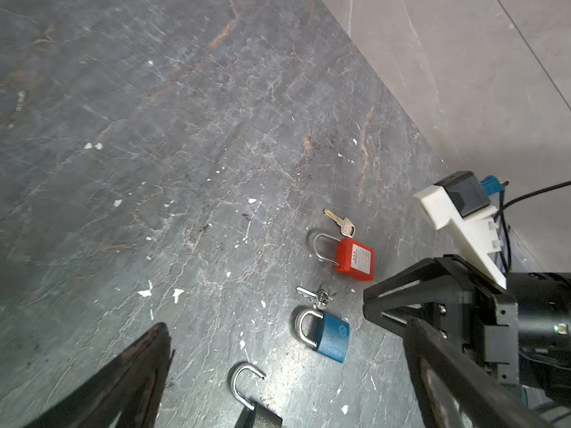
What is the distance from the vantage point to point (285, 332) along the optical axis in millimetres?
247

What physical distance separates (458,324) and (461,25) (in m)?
0.467

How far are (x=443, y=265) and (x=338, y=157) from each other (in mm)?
189

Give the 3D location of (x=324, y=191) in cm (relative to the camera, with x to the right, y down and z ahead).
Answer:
(5.3, -2.9, 32.1)

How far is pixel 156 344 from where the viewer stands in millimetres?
85

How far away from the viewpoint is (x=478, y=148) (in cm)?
48.9

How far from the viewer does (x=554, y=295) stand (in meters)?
0.187

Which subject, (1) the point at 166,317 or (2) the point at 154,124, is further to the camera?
(2) the point at 154,124

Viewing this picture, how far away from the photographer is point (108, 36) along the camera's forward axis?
0.243 metres

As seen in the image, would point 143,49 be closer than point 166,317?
No

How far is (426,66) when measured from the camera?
457mm

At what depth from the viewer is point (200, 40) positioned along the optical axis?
0.293m

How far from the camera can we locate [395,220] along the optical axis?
37.2 cm

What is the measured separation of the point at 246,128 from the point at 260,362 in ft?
0.774

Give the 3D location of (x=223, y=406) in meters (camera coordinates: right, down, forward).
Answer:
(-0.051, 0.150, 0.208)

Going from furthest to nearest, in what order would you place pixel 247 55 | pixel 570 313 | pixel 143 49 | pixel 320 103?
pixel 320 103, pixel 247 55, pixel 143 49, pixel 570 313

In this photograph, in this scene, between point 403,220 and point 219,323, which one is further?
point 403,220

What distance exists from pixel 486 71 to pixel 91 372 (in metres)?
0.648

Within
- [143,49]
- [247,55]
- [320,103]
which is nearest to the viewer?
[143,49]

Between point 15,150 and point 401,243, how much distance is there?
43.4cm

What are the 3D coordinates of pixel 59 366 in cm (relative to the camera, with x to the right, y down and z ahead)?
(-15.4, 9.7, 17.1)

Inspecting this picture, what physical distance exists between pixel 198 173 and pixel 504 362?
294 mm

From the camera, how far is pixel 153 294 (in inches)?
8.10
